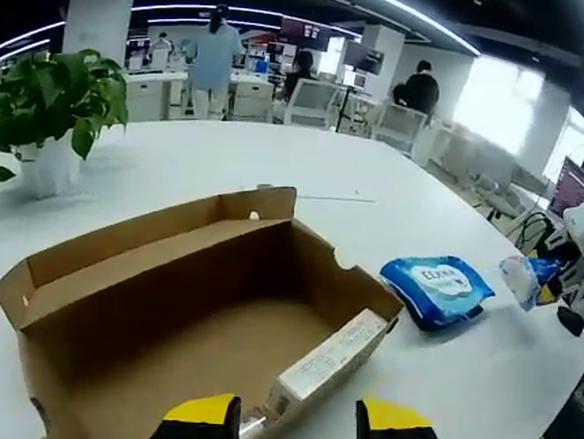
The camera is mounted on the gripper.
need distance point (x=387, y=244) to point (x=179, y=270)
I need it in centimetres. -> 36.6 cm
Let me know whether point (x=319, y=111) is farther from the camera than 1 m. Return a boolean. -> true
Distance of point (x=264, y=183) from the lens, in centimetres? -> 59.7 cm
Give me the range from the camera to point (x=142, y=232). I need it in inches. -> 13.5 in
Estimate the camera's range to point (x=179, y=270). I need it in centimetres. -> 23.3 cm
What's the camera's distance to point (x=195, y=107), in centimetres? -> 255.3 cm
